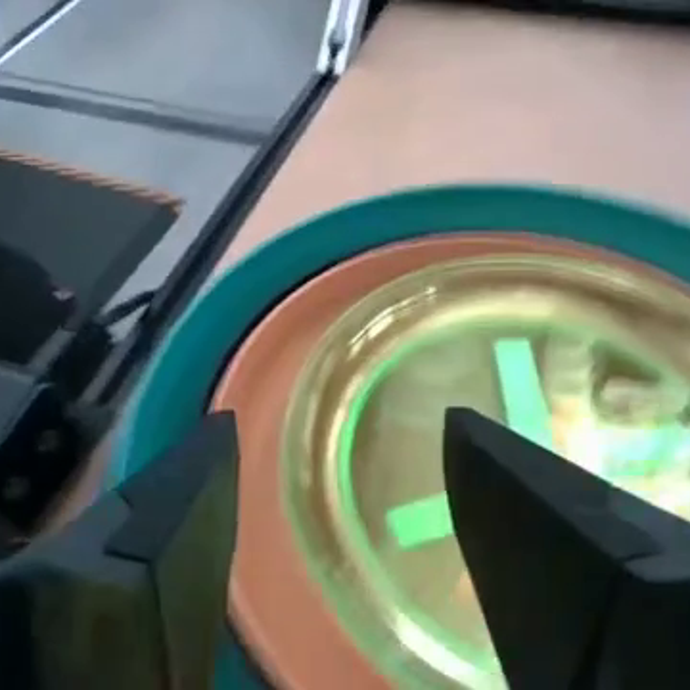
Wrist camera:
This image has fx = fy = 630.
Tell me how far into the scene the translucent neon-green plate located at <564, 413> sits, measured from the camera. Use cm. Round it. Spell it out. twenty centimetres
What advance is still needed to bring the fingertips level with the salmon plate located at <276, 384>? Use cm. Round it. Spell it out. eight centimetres
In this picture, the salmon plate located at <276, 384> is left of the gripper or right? left
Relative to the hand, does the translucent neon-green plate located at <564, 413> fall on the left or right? right
